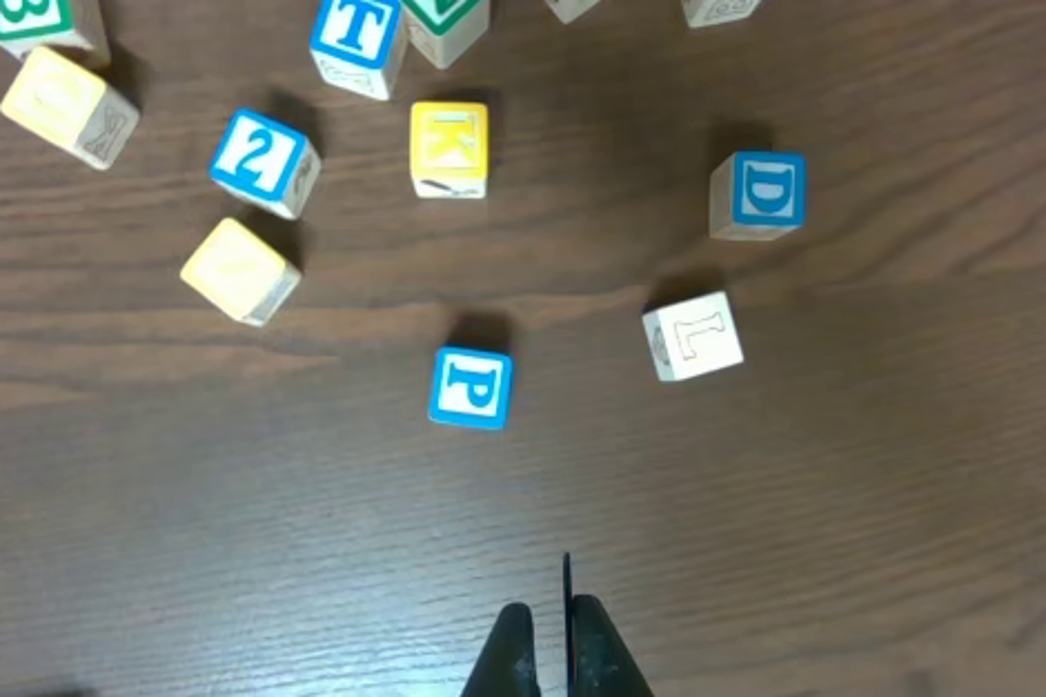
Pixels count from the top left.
> Scanning the photo from its right edge to its left, does the centre come after or before the block located at [63, 103]?
before
> To bring the block located at [63, 103] horizontally closer to the yellow-faced cube located at [448, 132], is moving it rightward in the image the wrong way?
no
